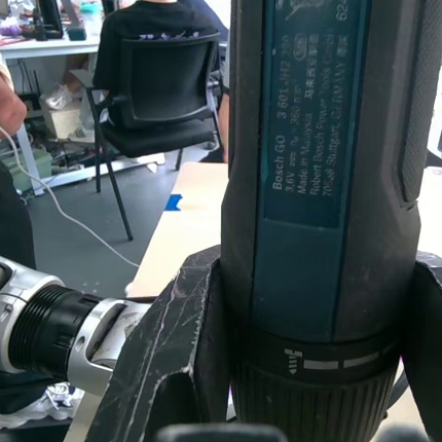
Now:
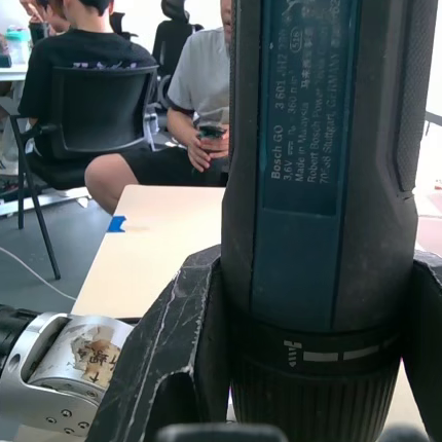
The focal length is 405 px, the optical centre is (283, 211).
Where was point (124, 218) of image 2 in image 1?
[181, 196]
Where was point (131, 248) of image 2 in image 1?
[186, 225]
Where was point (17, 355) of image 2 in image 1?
[83, 337]
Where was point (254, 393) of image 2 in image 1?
on the gripper
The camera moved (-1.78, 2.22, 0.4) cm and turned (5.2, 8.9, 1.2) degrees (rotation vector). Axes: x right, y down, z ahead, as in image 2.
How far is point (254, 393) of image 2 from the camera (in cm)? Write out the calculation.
Match in image 1: it moves with the camera, so can't triangulate
Depth by eye ≈ 8.1 cm
